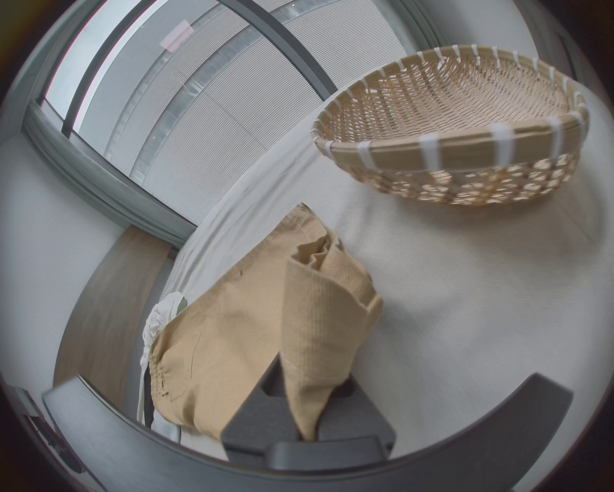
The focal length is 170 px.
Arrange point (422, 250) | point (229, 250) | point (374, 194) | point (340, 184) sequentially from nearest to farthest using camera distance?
point (422, 250)
point (374, 194)
point (340, 184)
point (229, 250)

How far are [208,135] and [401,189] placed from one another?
1.05 m

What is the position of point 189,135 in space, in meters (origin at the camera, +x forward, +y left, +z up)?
(0.703, 0.659, 0.622)

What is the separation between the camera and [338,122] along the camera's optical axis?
173mm

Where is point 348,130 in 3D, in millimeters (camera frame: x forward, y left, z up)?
(174, -51, 141)

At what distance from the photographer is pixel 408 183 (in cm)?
8.0

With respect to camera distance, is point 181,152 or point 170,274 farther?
point 170,274

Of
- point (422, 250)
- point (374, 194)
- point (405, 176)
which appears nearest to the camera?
point (405, 176)

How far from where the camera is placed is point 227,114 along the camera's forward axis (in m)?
0.69

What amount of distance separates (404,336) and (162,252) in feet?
4.96

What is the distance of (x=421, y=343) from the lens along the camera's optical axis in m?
0.08

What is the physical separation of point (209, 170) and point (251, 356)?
1.05m

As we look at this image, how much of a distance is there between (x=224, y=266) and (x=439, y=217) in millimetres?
361

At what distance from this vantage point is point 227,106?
67.1 cm

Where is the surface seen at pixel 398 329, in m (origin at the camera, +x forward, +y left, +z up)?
(0.091, -0.059, -0.053)

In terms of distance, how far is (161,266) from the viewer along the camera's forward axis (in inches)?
38.35

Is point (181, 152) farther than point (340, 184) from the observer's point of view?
Yes

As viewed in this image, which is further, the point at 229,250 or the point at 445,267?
the point at 229,250

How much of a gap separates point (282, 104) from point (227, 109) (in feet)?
0.98

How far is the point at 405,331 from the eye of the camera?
0.289 feet

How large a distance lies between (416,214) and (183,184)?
118.9 centimetres

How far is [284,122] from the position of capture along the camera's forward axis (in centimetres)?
77.0

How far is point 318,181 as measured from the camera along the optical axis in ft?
0.84
